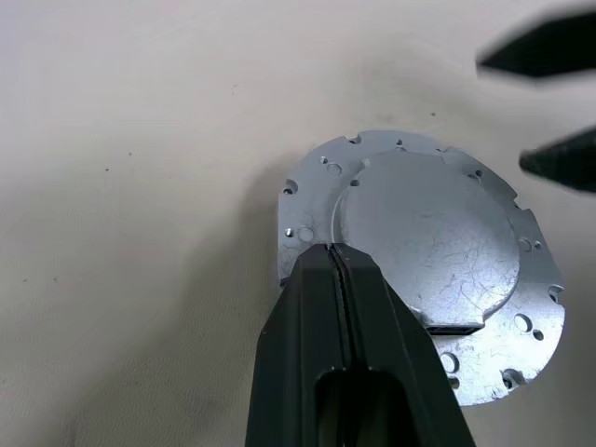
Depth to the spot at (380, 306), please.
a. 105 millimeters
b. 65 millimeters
b.
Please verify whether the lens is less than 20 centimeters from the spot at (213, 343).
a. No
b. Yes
b.
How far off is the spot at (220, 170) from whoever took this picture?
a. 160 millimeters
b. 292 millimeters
a.
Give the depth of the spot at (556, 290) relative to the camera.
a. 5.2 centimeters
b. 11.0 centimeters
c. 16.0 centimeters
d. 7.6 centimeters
b.
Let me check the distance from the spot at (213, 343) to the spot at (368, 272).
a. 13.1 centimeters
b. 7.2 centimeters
b.
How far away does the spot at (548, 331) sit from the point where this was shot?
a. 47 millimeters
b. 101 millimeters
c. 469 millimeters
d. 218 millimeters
b.
